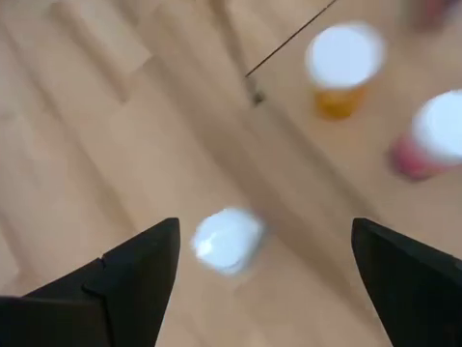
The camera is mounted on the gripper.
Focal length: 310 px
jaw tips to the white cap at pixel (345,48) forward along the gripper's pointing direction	122 mm
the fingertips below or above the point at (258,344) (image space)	Above
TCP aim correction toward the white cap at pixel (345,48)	Right 59 mm and up 62 mm
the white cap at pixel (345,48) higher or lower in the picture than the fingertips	Higher
